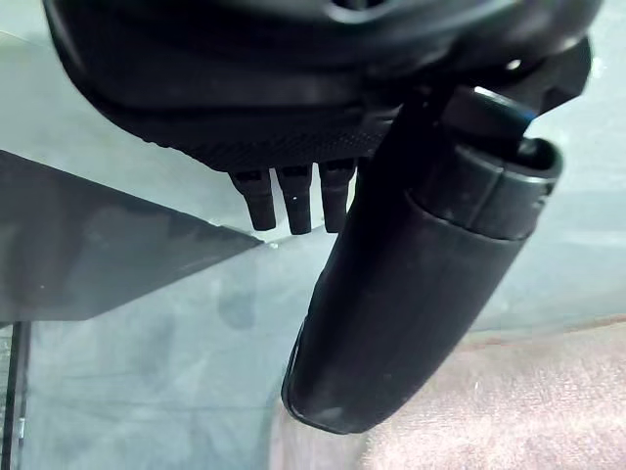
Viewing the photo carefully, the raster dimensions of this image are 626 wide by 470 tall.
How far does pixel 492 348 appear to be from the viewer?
21.0 cm

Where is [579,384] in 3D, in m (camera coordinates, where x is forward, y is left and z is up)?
(0.182, -0.151, -0.083)

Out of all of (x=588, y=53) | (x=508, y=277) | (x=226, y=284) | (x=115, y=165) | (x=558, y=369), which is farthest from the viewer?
(x=226, y=284)

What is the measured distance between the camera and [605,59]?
0.218 m

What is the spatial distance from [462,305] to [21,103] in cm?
16.2

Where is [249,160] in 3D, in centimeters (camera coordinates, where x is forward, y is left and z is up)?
(7.5, 2.0, 2.2)

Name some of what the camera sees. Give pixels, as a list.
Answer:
- pink towel (509,401)

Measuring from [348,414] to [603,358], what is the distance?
190 millimetres

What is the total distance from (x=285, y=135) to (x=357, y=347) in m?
0.050

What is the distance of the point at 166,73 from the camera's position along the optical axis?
4.8 centimetres

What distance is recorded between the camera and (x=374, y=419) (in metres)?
0.083

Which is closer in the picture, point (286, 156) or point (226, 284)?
point (286, 156)

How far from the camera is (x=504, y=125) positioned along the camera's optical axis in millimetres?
46

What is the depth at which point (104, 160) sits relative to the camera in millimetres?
146

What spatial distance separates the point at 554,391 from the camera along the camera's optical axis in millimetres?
186

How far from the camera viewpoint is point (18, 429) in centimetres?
60.2

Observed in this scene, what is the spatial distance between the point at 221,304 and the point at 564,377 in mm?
333

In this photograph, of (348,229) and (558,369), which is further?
(558,369)
